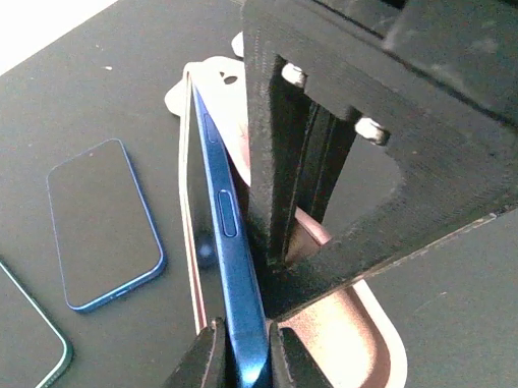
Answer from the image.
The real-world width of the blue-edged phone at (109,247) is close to 7 cm.
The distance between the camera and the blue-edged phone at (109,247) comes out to 28 cm.
